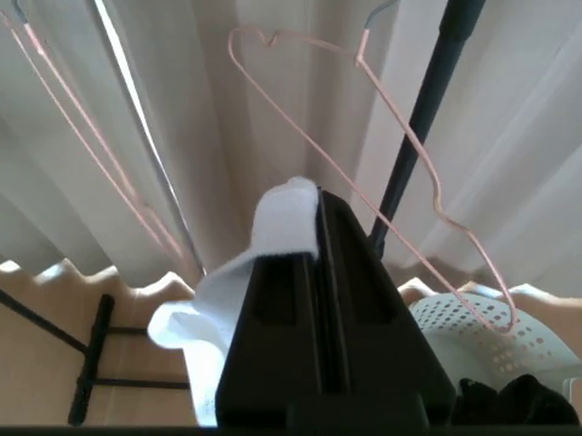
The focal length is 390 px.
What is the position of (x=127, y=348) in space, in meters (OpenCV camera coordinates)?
(-0.539, 0.432, 1.294)

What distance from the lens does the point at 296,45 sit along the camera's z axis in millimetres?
591

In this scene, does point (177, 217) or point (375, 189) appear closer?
point (375, 189)

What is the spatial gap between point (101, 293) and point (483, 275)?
1290mm

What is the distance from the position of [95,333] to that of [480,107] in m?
1.28

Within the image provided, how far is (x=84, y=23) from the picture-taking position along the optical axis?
553mm

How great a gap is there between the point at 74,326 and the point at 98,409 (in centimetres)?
30.1

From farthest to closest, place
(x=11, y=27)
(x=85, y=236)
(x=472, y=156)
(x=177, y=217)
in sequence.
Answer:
(x=85, y=236)
(x=177, y=217)
(x=472, y=156)
(x=11, y=27)

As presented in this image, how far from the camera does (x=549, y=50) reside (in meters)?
0.56

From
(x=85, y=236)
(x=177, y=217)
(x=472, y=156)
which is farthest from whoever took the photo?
(x=85, y=236)

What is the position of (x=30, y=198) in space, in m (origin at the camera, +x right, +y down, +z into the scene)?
(-0.660, -0.051, 0.984)

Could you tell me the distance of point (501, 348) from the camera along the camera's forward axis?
1.17 metres

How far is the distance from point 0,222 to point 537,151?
1.37 m

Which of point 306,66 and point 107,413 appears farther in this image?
point 107,413

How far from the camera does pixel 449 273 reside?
4.111 ft

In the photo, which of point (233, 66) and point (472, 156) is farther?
point (472, 156)

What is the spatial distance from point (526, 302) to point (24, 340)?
172.6cm

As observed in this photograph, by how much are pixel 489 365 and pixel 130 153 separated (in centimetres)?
117.7

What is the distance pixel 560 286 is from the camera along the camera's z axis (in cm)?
131.0

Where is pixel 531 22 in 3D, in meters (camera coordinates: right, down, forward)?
(0.321, -0.261, 0.533)

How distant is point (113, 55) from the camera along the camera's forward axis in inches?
23.80

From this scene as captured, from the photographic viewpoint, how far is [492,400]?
1.08 metres

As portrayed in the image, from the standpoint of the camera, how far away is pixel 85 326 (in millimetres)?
1332
